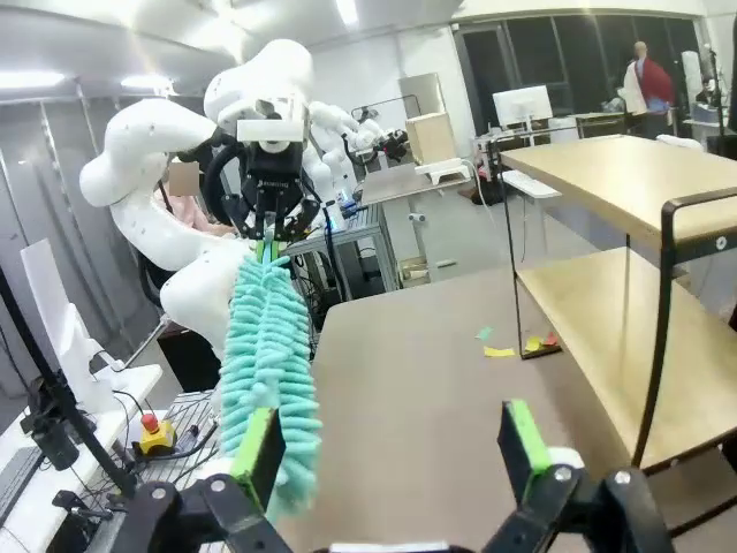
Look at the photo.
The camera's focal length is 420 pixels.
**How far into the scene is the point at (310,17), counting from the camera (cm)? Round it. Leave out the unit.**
422

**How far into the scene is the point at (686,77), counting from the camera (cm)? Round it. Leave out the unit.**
465

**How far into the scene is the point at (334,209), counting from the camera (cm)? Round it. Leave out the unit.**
221

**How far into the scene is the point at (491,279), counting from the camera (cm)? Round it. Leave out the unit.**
97

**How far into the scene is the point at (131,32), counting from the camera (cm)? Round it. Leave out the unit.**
255

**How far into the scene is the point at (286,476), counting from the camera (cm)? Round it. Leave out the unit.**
23

